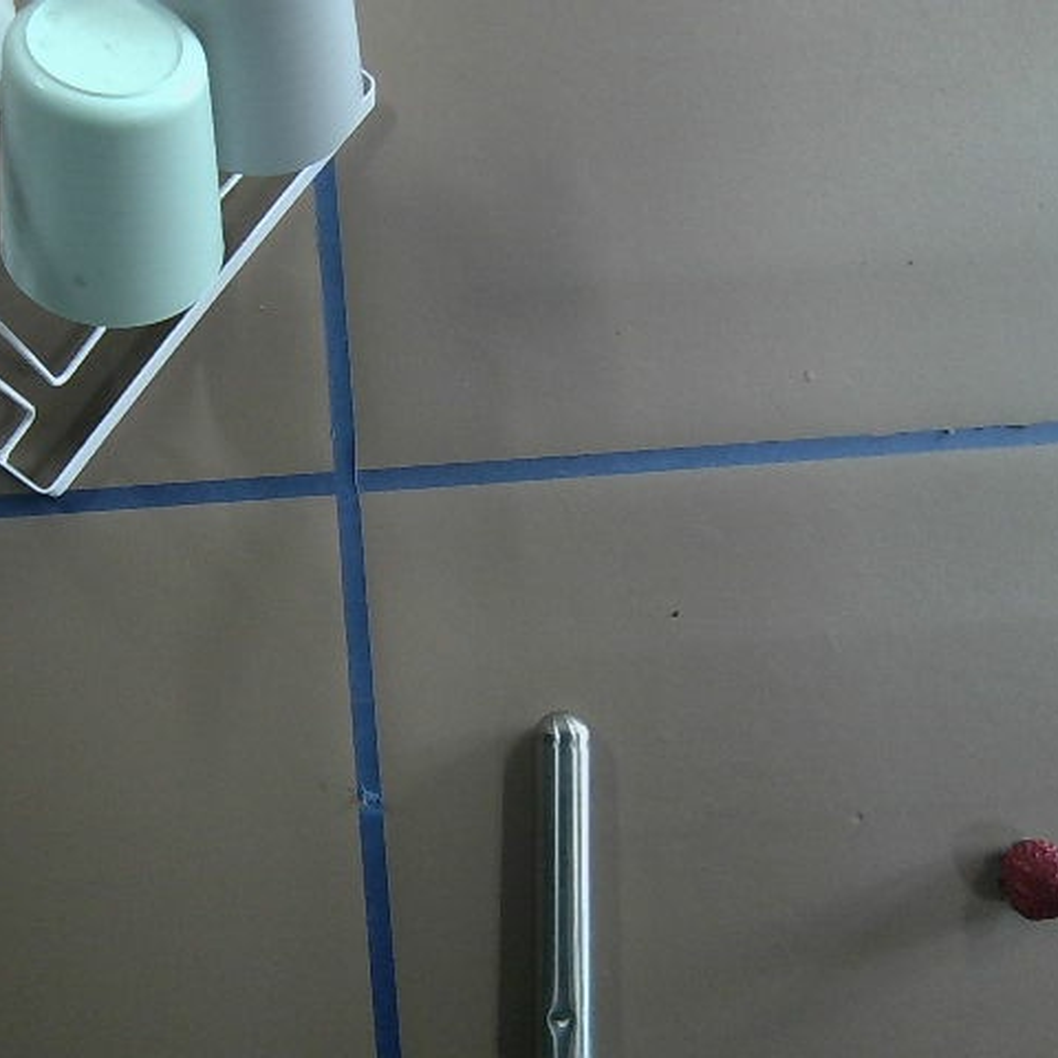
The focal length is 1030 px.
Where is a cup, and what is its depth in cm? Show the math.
Position in the image: (109, 175)
Opposite edges: (3, 163), (217, 163)
Size in pixels = 217 - 3 = 214 px
Physical size ≈ 6.3 cm
Depth = focal length × physical size / size in pixels = 1030 × 6.3 / 214 = 30.3 cm
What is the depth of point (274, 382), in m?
0.438
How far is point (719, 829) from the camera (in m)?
0.429
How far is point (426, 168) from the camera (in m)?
0.450
